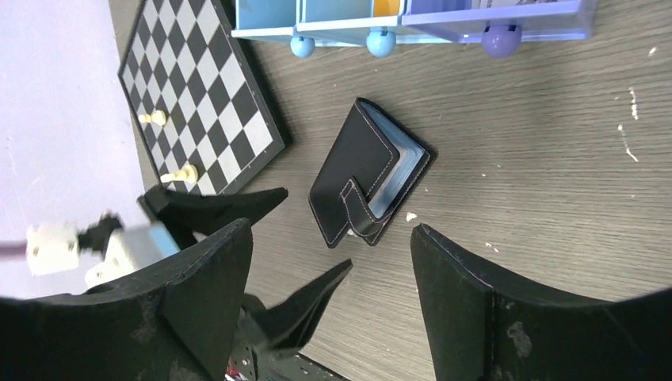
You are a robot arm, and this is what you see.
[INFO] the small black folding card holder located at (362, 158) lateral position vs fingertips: Right: 2 cm.
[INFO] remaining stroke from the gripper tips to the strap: 6 cm.
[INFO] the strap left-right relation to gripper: Right.
